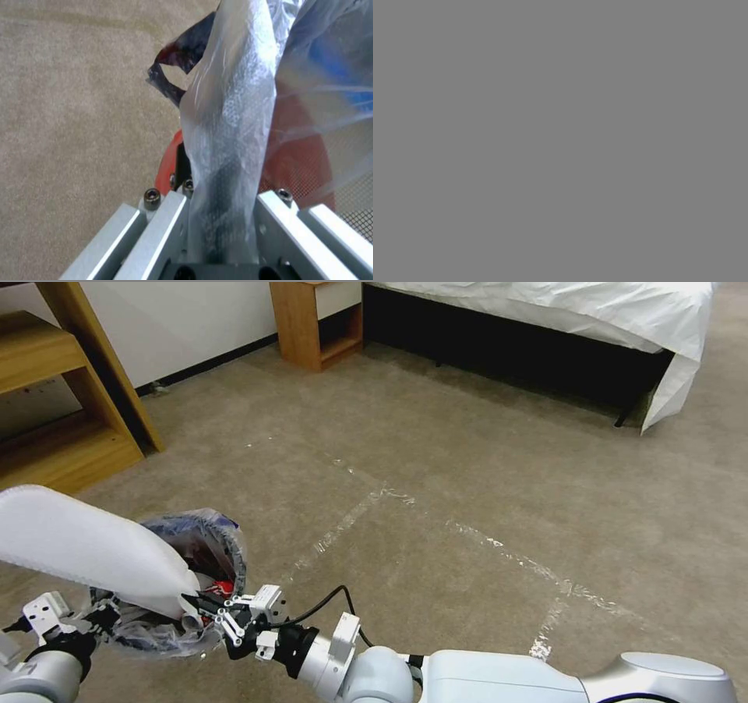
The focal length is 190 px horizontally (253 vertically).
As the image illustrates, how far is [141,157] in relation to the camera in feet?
1.688

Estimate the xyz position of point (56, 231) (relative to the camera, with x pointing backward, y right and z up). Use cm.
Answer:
(-38.2, -26.6, -14.0)

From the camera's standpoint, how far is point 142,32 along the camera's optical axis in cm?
73.2

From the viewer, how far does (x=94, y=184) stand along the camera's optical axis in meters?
0.443

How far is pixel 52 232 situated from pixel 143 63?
0.461 m

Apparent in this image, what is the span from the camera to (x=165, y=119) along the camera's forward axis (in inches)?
23.63

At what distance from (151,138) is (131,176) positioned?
107 mm

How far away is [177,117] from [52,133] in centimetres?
34.0

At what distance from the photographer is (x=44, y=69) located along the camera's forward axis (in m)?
0.518

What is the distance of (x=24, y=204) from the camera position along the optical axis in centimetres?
38.1

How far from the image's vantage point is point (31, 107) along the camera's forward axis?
18.27 inches

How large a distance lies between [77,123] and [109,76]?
0.159m

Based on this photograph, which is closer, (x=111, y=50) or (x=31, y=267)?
(x=31, y=267)

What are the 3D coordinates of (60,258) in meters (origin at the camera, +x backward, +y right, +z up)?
(-0.368, -0.247, -0.174)

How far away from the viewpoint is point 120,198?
45.1 cm

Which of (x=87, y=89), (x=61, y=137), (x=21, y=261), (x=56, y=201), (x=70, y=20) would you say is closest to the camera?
(x=21, y=261)

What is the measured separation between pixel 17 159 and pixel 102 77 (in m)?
0.267

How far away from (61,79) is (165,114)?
0.300 meters

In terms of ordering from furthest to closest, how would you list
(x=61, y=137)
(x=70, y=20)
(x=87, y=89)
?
(x=70, y=20), (x=87, y=89), (x=61, y=137)

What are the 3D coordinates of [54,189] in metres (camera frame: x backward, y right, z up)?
(-0.410, -0.289, -0.082)

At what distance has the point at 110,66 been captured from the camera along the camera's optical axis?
604 millimetres

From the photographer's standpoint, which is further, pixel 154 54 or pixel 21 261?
pixel 154 54

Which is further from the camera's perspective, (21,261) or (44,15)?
(44,15)
